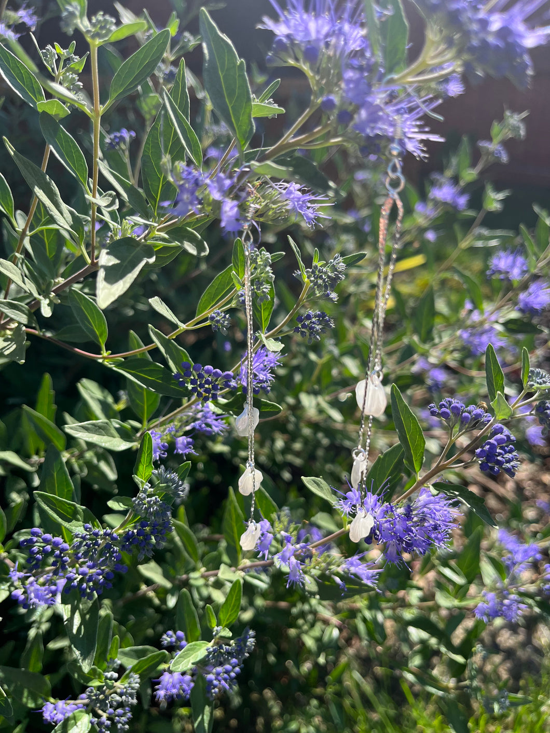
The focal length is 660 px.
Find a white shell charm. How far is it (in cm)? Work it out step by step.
Location: (372, 396)
Edges: (369, 376), (377, 416)
Span in pixels = sqrt((377 - 369)**2 + (416 - 376)**2) = 41 px
Real span ~ 1.3 cm
Depth = focal length * real span / span in pixels = 660 * 1.3 / 41 = 20.9 cm
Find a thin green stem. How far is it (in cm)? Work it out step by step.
Location: (96, 142)
Edges: (94, 43), (94, 263)
Span in pixels = 263 - 43 = 220 px
Real span ~ 6.0 cm
Depth = focal length * real span / span in pixels = 660 * 6.0 / 220 = 18.0 cm
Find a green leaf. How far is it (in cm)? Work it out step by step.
Location: (227, 81)
Edges: (203, 7), (246, 145)
Span in pixels = sqrt((246 - 203)**2 + (145 - 7)**2) = 145 px
Real span ~ 3.7 cm
Depth = focal length * real span / span in pixels = 660 * 3.7 / 145 = 16.8 cm
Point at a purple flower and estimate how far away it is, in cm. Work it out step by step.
Location: (302, 202)
Edges: (276, 183), (327, 218)
Span in pixels = sqrt((327 - 276)**2 + (218 - 183)**2) = 62 px
Real span ~ 1.8 cm
Depth = focal length * real span / span in pixels = 660 * 1.8 / 62 = 19.2 cm
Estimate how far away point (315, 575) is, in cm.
23.4
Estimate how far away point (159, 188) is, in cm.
20.2
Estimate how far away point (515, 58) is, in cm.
15.8
